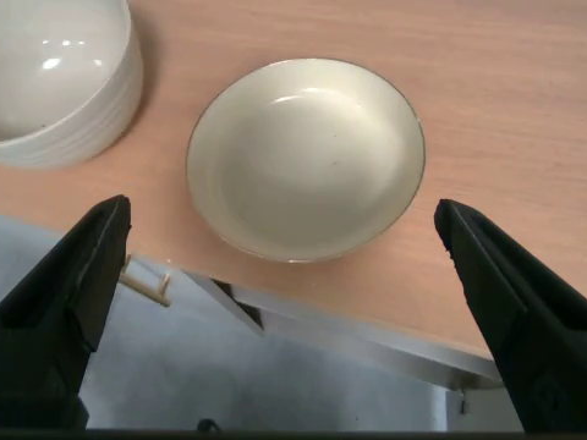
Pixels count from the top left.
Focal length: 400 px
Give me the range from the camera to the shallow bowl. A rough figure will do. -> 11 inches
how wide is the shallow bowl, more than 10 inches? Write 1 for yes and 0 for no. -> 0
